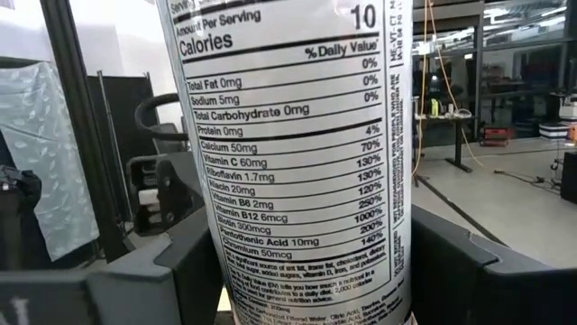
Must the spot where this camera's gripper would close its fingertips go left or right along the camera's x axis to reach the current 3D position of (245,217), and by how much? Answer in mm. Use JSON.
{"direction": "left", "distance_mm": 20}

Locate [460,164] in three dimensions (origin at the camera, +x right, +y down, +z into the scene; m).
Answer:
(2.466, 0.072, 4.134)

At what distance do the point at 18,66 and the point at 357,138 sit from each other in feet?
9.17

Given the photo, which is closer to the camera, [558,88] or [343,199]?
[343,199]

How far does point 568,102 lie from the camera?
4.47m

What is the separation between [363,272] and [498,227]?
10.243 feet

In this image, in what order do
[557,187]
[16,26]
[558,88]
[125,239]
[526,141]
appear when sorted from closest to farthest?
[125,239], [16,26], [557,187], [558,88], [526,141]

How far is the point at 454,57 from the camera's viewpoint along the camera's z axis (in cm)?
449.6

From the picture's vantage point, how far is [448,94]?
4.32m

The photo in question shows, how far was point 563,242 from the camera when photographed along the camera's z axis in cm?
221.0

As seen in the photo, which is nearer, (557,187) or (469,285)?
(469,285)

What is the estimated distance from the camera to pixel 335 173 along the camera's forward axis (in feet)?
0.20

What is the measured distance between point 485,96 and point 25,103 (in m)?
5.69

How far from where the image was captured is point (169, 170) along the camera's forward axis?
0.631ft

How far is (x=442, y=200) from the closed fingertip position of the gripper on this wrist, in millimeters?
3557

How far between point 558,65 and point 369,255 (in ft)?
20.70

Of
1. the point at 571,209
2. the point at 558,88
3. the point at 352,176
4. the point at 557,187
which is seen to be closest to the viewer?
the point at 352,176

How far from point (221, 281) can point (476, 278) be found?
0.217 ft

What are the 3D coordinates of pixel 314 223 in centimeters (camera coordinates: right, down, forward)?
(0.6, 1.4, 6.3)

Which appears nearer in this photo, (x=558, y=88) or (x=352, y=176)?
(x=352, y=176)

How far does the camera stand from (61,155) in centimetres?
209.5

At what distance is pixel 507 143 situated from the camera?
497.3 cm

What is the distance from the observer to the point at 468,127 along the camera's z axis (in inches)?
191.25

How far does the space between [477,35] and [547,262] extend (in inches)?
145.71

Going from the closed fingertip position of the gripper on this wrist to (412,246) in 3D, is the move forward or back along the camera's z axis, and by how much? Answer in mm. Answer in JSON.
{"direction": "back", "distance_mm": 25}

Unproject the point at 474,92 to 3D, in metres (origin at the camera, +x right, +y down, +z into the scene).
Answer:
(2.955, -1.054, 4.563)

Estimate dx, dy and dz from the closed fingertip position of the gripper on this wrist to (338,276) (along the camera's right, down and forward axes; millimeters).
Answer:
(1, 8, -42)
